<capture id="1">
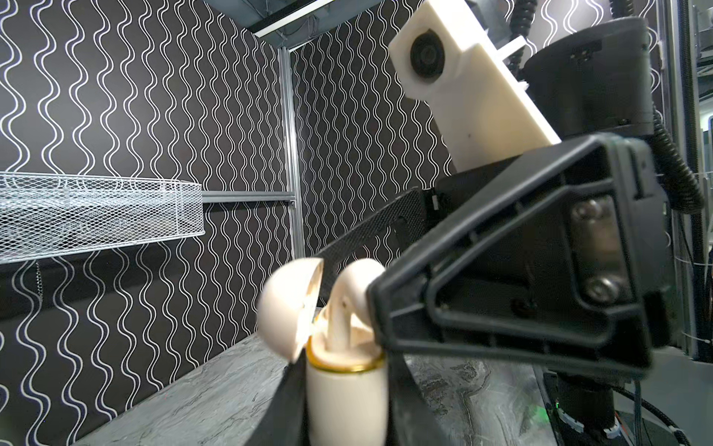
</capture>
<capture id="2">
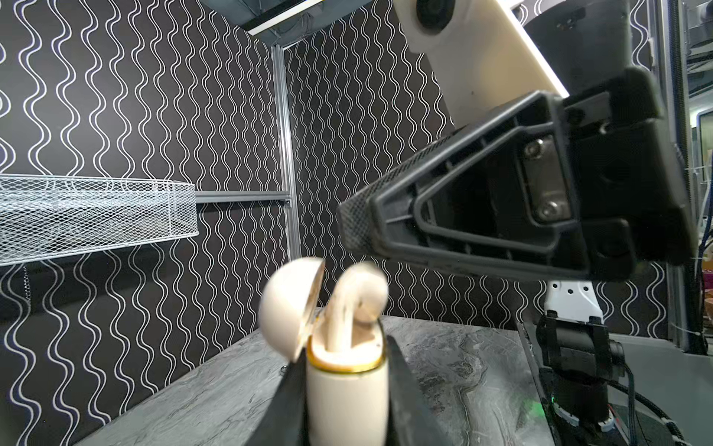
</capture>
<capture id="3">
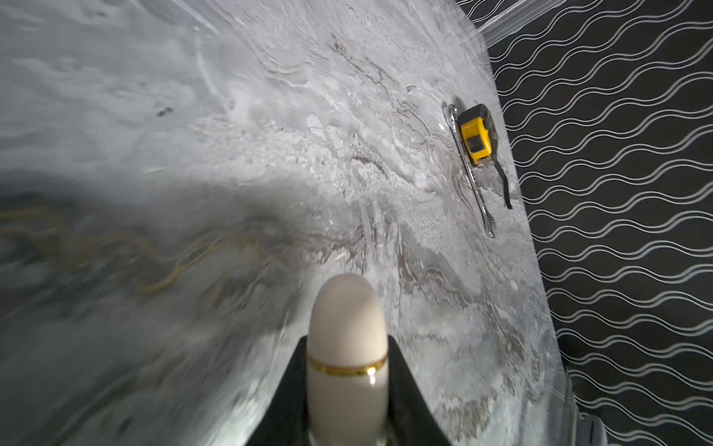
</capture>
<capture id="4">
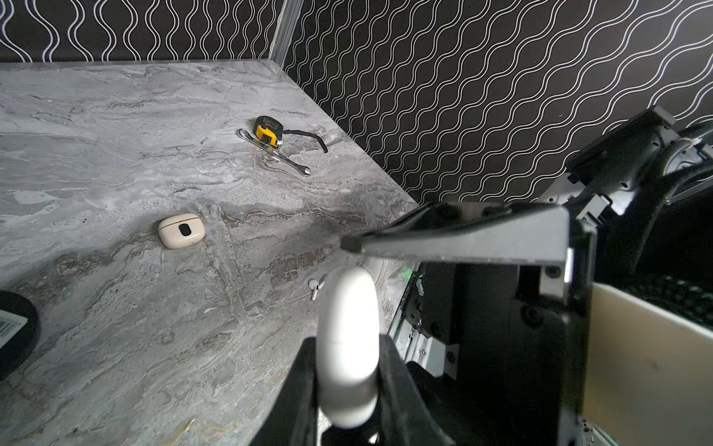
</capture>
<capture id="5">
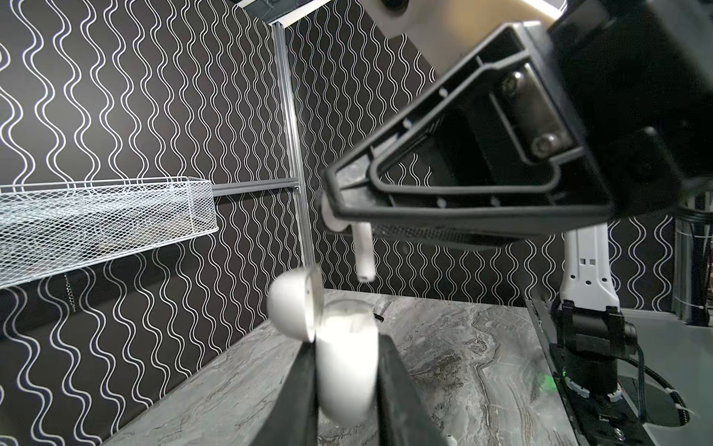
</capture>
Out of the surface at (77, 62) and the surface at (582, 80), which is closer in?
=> the surface at (582, 80)
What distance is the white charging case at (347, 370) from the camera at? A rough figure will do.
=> about 7 centimeters
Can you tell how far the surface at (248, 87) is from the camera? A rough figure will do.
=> about 84 centimeters
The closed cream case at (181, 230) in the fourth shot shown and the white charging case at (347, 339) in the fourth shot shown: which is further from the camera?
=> the closed cream case
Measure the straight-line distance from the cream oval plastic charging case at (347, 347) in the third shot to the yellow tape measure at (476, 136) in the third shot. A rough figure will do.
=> about 33 centimeters
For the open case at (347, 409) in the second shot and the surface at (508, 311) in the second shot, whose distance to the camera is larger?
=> the surface at (508, 311) in the second shot
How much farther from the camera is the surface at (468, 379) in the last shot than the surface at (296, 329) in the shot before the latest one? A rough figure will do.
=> 9 centimeters
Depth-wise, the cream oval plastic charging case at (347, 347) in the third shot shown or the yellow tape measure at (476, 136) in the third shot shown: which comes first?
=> the cream oval plastic charging case
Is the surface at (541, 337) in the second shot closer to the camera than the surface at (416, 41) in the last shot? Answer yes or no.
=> no
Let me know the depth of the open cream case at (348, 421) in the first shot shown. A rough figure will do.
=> about 6 centimeters
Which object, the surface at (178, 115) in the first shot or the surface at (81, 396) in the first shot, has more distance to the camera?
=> the surface at (178, 115) in the first shot
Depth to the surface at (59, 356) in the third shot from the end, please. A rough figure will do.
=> about 7 centimeters
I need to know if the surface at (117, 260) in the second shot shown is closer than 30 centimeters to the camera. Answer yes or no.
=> no
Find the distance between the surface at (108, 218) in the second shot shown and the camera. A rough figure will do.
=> about 41 centimeters
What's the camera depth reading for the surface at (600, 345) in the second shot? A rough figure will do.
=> about 34 centimeters
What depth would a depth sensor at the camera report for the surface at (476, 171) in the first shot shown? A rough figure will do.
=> about 12 centimeters
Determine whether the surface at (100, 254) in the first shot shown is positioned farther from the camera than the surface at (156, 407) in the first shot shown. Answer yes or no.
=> yes
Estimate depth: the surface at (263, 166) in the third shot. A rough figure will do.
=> about 13 centimeters
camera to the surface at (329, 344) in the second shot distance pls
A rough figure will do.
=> about 6 centimeters
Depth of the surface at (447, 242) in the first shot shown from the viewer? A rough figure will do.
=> about 7 centimeters
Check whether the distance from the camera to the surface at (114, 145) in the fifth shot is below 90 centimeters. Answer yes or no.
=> yes
